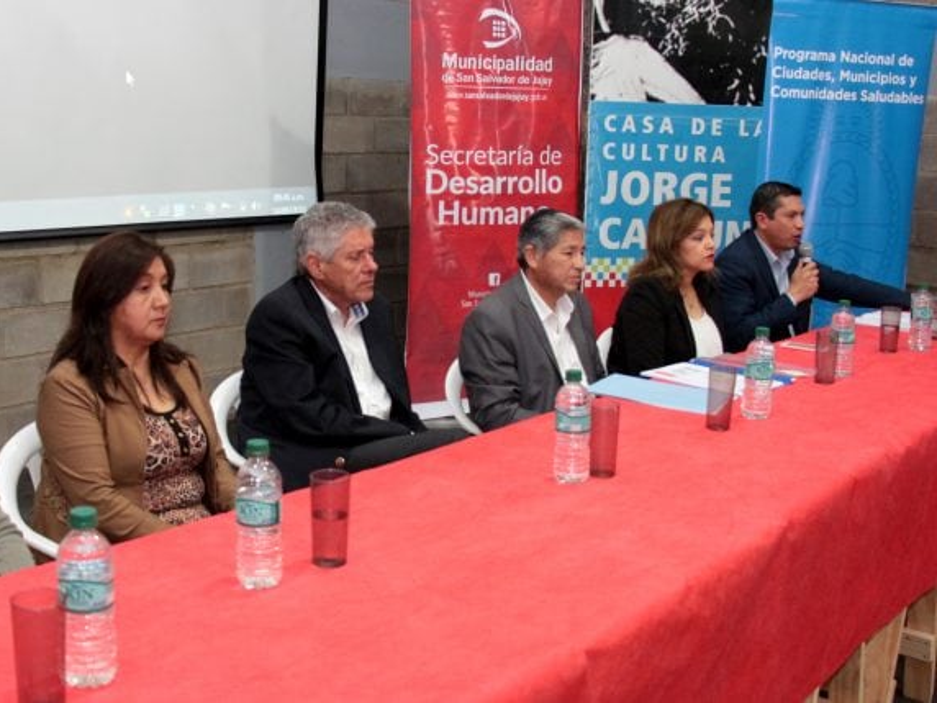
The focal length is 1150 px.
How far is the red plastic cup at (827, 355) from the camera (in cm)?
304.1
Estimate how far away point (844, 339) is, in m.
3.14
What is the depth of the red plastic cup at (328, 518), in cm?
169.4
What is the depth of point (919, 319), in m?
3.54
